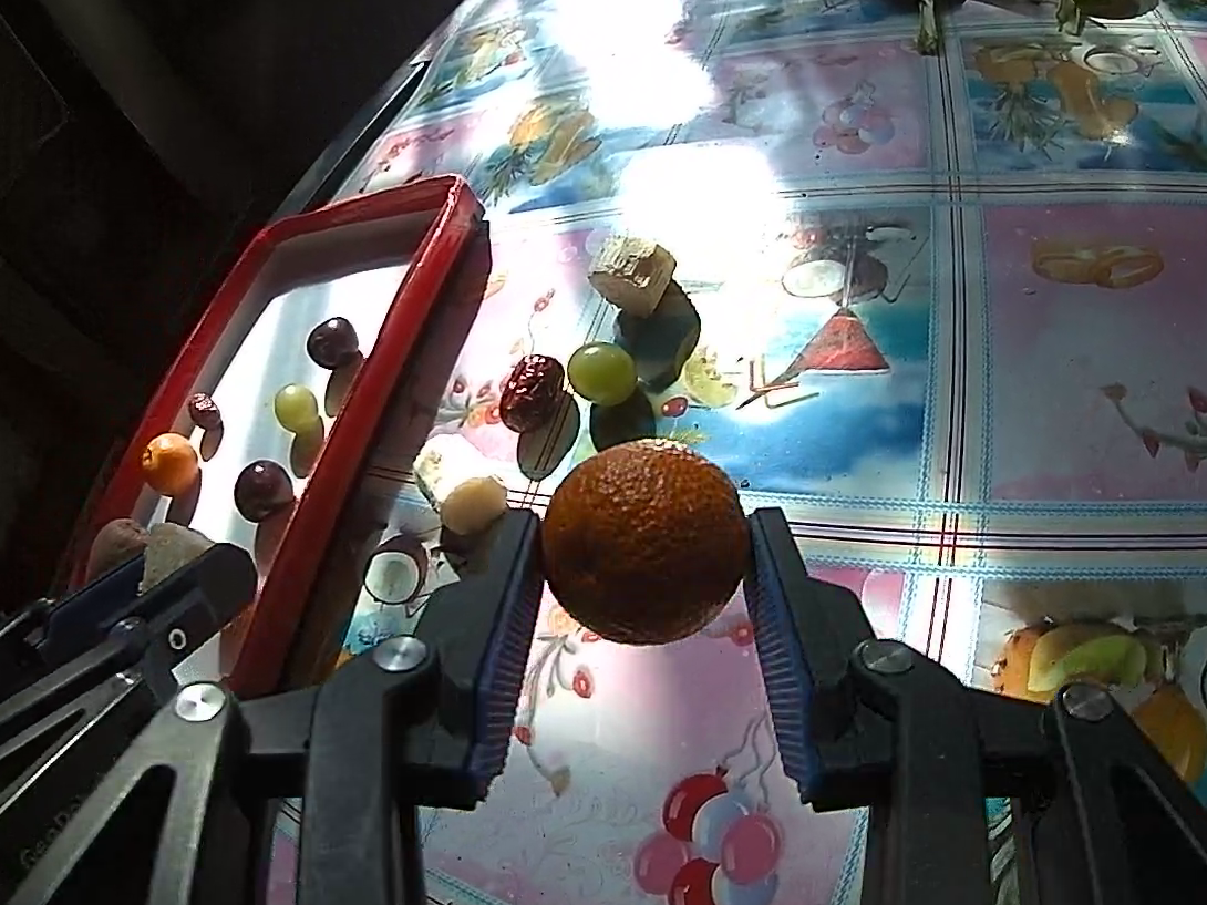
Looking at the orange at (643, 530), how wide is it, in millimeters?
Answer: 33 mm
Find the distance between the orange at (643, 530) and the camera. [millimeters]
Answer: 103 mm
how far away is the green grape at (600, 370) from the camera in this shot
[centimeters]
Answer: 24.2 cm
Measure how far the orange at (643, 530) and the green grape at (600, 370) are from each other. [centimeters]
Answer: 14.1 cm
